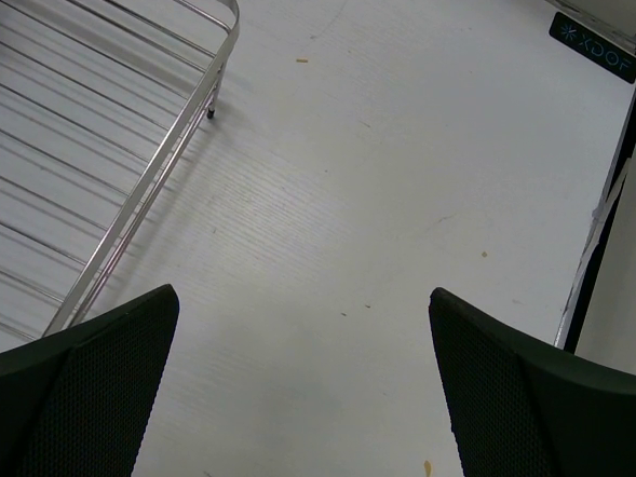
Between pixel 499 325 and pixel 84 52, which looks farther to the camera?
pixel 84 52

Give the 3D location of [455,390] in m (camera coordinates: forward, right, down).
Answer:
(0.121, 0.040, 0.044)

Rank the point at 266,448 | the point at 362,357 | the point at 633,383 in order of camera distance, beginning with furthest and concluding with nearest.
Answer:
1. the point at 362,357
2. the point at 266,448
3. the point at 633,383

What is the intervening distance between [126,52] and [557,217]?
0.42 m

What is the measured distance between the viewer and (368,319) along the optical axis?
357 mm

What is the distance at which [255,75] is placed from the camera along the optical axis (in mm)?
381

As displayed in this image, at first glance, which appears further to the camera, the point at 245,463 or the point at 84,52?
the point at 84,52

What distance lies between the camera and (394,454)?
340mm

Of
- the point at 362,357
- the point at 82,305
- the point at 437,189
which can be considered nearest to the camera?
the point at 82,305

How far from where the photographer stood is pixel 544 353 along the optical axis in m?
0.09

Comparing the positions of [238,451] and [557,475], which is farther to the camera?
[238,451]

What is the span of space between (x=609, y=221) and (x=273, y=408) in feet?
1.23

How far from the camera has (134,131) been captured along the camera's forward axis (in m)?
0.35

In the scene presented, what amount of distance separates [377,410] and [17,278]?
29.9 cm

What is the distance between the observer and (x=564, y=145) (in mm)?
423

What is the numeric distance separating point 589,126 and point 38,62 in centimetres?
51.0

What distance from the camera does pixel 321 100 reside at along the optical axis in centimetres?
38.7

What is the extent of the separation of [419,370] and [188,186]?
24.9cm

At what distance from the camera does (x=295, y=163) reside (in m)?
0.37

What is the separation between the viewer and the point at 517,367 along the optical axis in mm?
83

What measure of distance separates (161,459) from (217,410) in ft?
0.17

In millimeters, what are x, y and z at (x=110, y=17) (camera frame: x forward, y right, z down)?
(367, -179, -190)

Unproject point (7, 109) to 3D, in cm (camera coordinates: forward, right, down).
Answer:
(33.9, -24.8, -10.3)
